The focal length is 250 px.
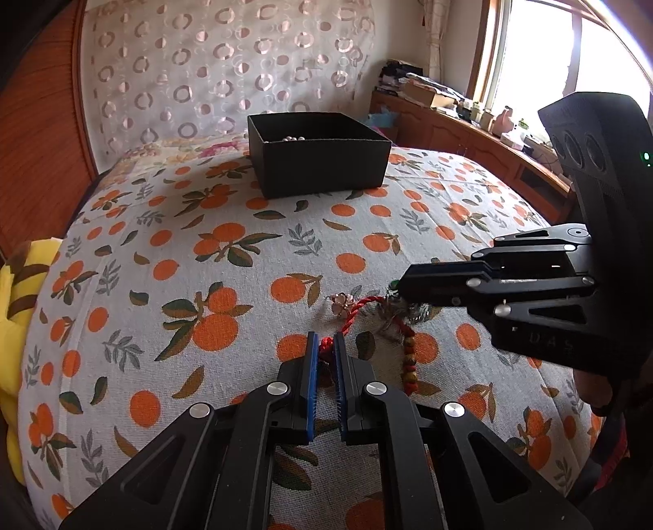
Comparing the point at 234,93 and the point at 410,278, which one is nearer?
the point at 410,278

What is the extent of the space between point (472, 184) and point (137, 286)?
429 mm

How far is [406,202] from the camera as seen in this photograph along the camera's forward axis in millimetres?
247

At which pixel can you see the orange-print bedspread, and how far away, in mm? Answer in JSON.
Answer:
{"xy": [172, 261], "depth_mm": 162}

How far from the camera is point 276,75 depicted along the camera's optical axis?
4.780ft

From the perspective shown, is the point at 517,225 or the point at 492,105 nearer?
the point at 517,225

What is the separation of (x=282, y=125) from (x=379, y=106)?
2.060 metres

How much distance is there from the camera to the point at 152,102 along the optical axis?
3.914 feet

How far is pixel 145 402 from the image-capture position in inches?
3.77

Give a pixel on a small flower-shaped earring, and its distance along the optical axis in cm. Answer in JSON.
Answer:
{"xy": [340, 302], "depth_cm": 14.5}

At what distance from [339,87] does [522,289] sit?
88.62 inches

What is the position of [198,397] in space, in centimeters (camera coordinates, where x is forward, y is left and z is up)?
(10.5, 6.5, -6.1)

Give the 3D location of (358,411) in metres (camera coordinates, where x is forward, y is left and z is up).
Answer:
(0.073, -0.011, -0.043)

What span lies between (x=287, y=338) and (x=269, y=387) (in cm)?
5.6

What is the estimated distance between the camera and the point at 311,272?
16.8cm

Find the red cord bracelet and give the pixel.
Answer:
[351,319]

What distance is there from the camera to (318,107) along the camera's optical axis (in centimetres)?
176.4

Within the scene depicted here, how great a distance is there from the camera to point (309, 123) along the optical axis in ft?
0.926

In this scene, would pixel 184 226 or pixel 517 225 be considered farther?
pixel 517 225

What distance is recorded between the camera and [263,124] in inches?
10.33
